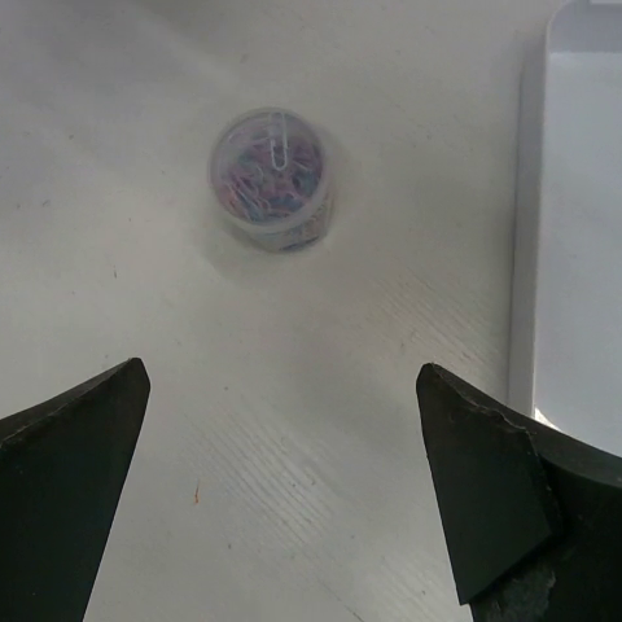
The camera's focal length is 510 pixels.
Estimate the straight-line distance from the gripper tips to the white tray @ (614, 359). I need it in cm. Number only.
20.0
